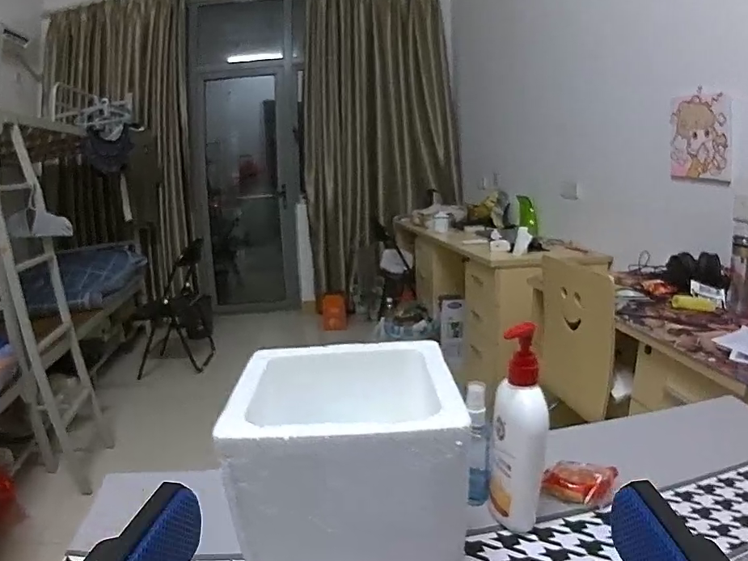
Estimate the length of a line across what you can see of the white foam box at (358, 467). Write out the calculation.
True size: about 17.1 cm
Opposite edges: (223, 477), (467, 459)
Size in the image = sqrt((467 - 223)^2 + (477 - 459)^2) = 245 px
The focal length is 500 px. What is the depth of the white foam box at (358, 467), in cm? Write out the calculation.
Distance from the camera = focal length * true size / size in the image = 500 * 17.1 / 245 = 34.9 cm
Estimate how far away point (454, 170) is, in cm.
380.1
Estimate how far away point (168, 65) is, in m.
3.07
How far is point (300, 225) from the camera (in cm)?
383.5
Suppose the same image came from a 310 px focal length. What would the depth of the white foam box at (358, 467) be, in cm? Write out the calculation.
Distance from the camera = focal length * true size / size in the image = 310 * 17.1 / 245 = 21.6 cm
